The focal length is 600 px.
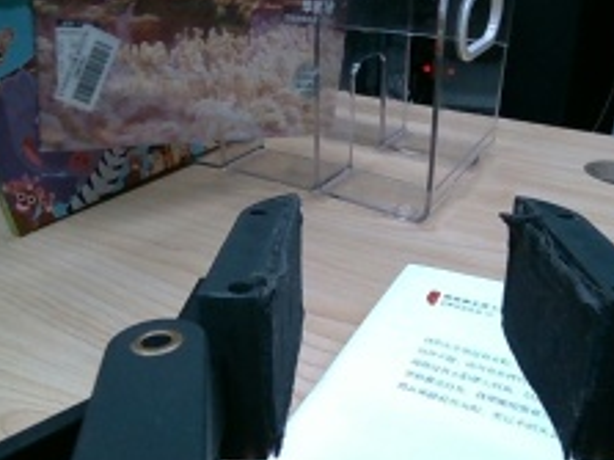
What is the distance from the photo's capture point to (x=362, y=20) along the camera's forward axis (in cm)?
39.4

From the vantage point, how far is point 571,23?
4.863 ft

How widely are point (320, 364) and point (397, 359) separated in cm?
6.3

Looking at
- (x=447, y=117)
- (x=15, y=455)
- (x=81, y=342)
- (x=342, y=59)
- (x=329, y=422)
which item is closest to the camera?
(x=15, y=455)

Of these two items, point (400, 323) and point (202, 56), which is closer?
point (400, 323)

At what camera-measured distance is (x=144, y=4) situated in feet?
1.084

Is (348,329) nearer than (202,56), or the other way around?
(348,329)

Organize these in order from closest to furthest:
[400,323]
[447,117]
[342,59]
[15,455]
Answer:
1. [15,455]
2. [400,323]
3. [447,117]
4. [342,59]

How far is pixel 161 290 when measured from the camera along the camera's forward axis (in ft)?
1.025

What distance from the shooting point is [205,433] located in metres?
0.057

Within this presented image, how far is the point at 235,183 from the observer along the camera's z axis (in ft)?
1.406

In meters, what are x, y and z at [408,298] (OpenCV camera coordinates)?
(0.040, 0.027, 0.233)

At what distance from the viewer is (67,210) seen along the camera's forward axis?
1.263 ft

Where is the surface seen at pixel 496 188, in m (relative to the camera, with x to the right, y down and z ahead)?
(0.134, -0.029, 0.411)

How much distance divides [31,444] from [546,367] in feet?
0.221

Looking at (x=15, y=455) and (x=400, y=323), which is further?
(x=400, y=323)

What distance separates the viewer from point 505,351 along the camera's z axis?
0.201m

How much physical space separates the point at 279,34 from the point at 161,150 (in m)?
0.121

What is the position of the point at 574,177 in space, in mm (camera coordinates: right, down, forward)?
(197, -39, 424)

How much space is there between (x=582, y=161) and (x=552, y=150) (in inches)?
1.21

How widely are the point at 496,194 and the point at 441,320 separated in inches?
8.23

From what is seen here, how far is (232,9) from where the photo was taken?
1.174 feet

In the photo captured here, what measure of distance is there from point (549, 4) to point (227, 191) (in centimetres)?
145.5
